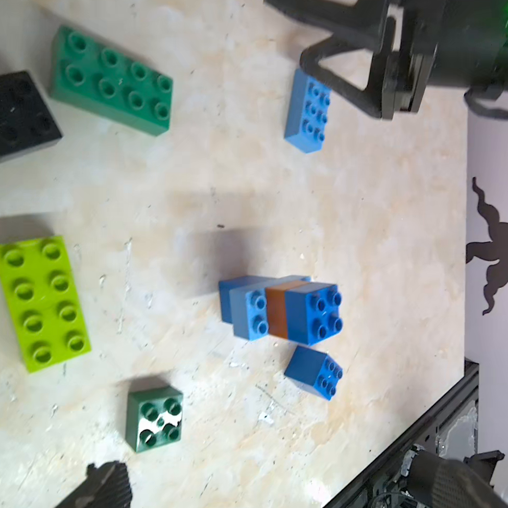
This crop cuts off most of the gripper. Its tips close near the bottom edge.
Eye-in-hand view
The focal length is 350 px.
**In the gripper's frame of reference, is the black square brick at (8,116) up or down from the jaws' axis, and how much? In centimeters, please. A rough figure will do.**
8 cm up

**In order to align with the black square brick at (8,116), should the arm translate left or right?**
left

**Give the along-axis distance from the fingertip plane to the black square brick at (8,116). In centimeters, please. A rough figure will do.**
12 cm

